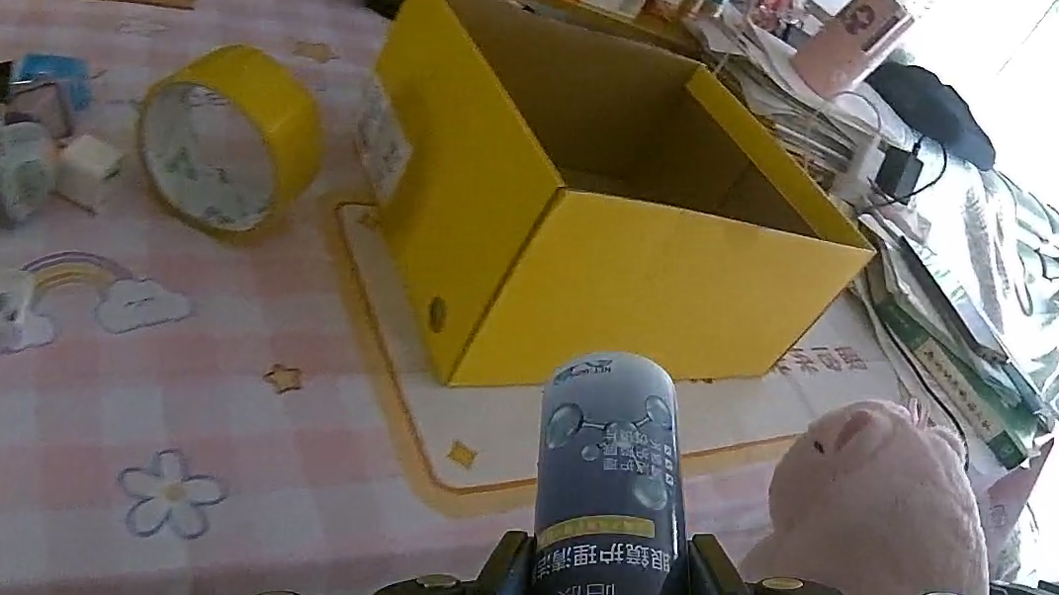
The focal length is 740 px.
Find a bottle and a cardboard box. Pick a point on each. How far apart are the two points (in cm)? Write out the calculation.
Bottle: pixel (608, 581), depth ≈ 12.6 cm
Cardboard box: pixel (542, 202), depth ≈ 27.4 cm
Difference across the image ≈ 10.4 cm
Depth difference = 27.4 - 12.6 = 14.8 cm
Total distance = √(difference across the image² + depth difference²) = √(10.4² + 14.8²) = 18.1 cm
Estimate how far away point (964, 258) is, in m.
1.639
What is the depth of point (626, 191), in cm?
57.0
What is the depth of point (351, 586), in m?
0.252
